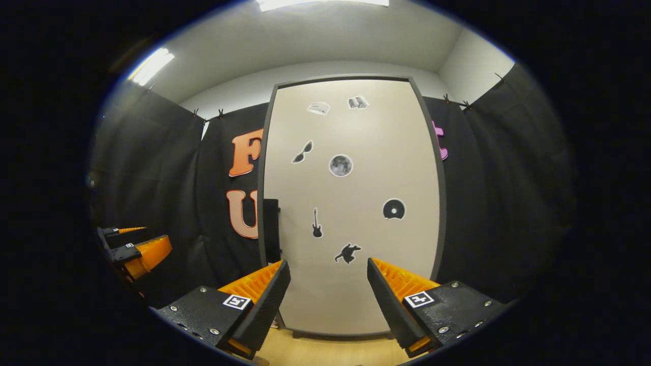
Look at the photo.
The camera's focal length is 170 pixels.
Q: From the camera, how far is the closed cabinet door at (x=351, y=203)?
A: 28.5 cm
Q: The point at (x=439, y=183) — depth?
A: 25.2 cm
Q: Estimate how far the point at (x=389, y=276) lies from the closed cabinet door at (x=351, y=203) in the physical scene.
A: 18.6 cm
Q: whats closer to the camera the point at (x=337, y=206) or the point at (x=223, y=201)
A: the point at (x=337, y=206)
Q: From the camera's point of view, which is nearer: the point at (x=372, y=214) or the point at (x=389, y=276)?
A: the point at (x=389, y=276)
